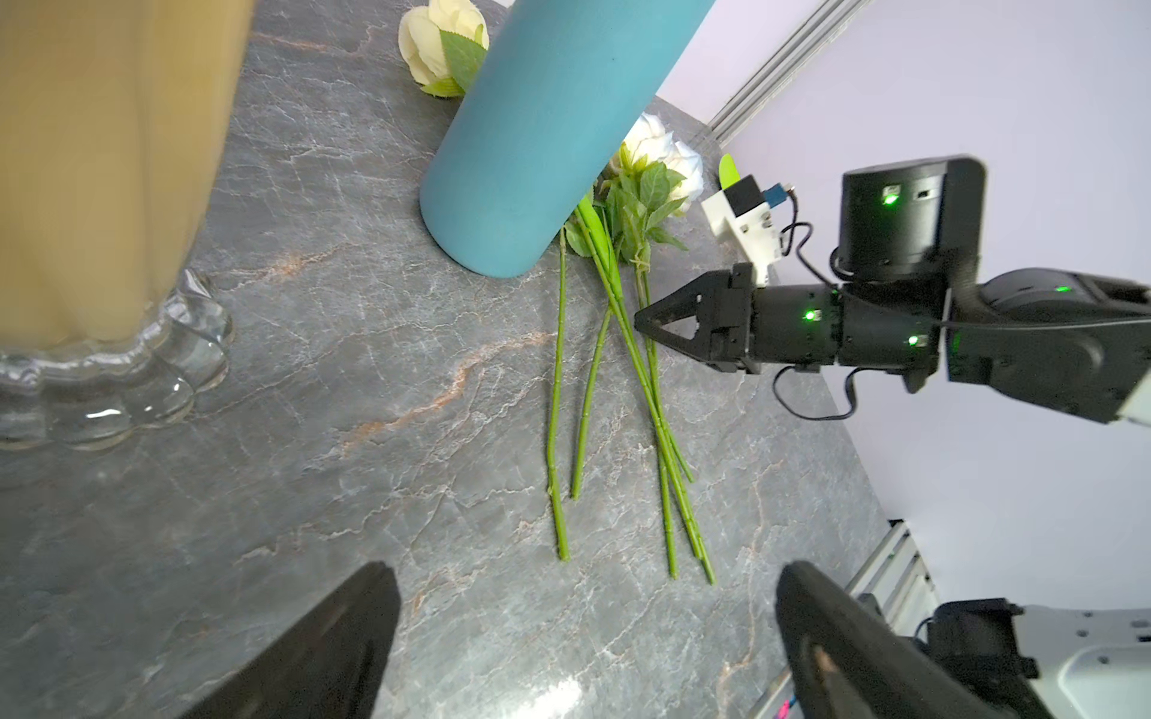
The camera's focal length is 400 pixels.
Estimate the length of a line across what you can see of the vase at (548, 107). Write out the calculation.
Real span ≈ 8.5 cm
Edges: (482, 65), (615, 150)
Apparent span = √((615 - 482)² + (150 - 65)²) = 158 px
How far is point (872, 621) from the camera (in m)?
0.072
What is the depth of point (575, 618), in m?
0.255
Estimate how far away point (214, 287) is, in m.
0.207
